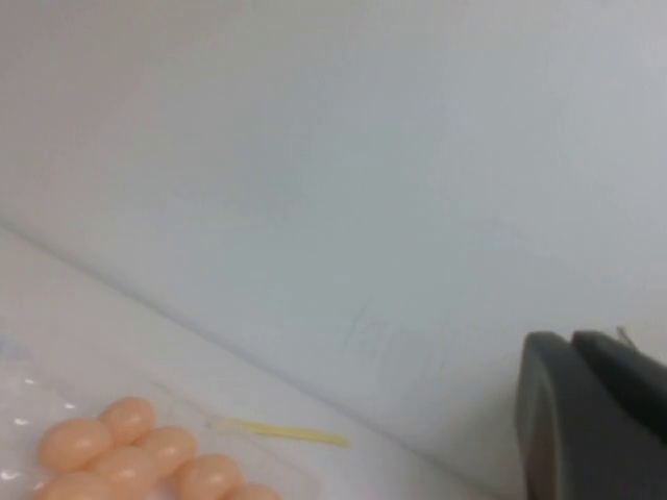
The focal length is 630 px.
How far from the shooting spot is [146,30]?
0.799m

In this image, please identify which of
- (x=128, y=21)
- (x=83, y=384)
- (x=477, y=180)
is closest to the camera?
(x=83, y=384)

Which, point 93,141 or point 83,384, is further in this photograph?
point 93,141

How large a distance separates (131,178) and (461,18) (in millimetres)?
469

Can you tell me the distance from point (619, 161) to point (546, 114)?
88 millimetres

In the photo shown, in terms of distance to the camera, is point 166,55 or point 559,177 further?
point 166,55

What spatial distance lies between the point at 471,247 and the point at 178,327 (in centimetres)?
41.3

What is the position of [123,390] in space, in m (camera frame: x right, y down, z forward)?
(-0.199, 0.132, 0.627)

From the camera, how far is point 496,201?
70.1 cm

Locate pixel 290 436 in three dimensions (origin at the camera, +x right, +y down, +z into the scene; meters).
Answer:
(-0.039, 0.201, 0.705)

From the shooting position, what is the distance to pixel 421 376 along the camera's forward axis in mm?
778

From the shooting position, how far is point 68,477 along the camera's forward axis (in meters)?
0.433

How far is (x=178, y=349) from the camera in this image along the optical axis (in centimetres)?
80.2

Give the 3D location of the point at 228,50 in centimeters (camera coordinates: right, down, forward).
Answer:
(-11.7, -25.1, 76.8)

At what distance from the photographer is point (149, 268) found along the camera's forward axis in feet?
2.872

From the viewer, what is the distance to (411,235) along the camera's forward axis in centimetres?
74.4

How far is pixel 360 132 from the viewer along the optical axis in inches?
28.95

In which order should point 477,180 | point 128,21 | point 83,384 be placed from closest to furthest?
point 83,384, point 477,180, point 128,21

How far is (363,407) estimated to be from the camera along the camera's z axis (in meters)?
0.807

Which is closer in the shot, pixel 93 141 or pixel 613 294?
pixel 613 294

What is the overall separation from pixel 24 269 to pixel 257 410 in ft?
1.248

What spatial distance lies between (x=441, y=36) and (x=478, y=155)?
0.134 m

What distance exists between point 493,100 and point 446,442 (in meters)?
0.412
